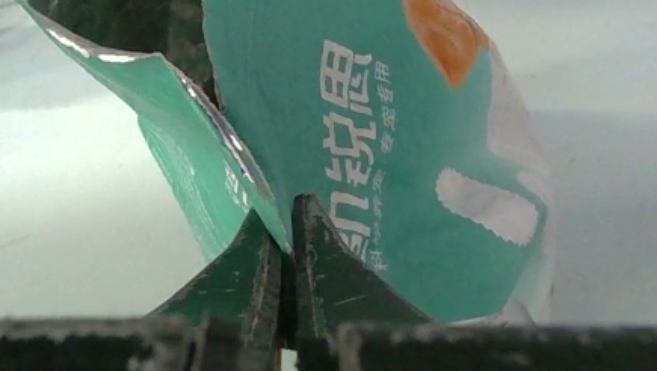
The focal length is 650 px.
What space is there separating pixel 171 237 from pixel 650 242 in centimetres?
34.4

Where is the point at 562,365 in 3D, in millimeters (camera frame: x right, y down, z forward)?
(12, 9, 35)

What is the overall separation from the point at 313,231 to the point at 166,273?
15.28 inches

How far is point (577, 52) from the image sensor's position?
1.744ft

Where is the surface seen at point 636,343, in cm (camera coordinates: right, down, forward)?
(1.6, 0.8, 3.6)

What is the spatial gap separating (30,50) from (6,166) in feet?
0.385

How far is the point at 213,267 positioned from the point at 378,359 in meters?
0.069

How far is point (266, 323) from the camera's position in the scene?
8.1 centimetres

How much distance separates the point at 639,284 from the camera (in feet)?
1.502

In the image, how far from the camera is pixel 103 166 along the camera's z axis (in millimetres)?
520

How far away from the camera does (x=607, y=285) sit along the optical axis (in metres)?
0.459

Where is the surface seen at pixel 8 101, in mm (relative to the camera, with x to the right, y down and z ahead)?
(-283, -74, 552)

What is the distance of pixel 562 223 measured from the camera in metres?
0.478

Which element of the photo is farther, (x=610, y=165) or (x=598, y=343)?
(x=610, y=165)

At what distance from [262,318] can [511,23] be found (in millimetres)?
515

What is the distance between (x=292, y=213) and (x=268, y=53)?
42mm

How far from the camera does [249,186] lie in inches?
5.00

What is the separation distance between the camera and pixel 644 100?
1.676 feet

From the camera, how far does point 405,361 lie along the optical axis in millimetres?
34
